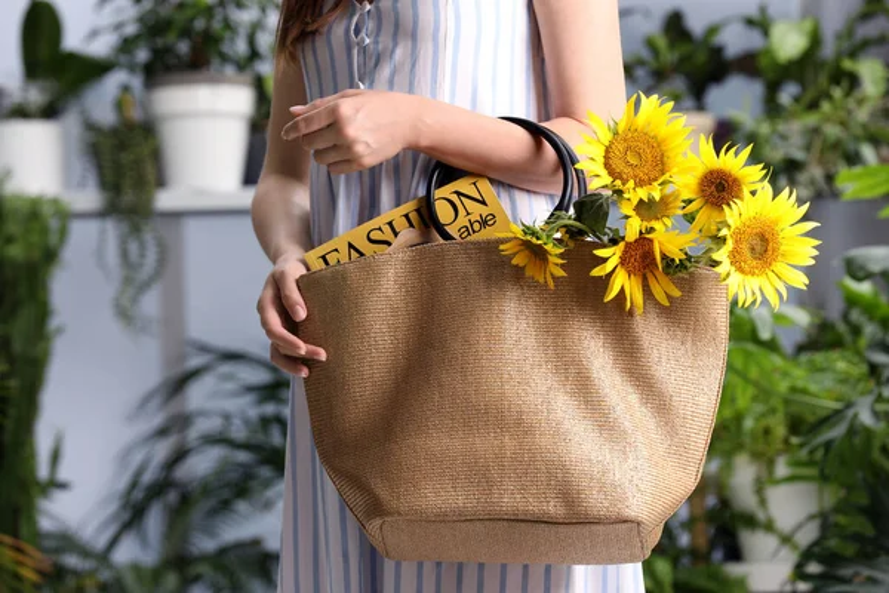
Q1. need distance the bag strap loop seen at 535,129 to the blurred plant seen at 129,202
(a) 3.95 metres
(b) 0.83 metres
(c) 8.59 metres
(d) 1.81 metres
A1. (d)

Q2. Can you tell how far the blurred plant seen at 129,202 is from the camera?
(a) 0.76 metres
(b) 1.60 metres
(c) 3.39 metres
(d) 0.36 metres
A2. (c)

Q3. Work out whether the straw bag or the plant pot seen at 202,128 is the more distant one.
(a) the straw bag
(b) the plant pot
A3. (b)

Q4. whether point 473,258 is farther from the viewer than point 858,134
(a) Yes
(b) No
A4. (b)

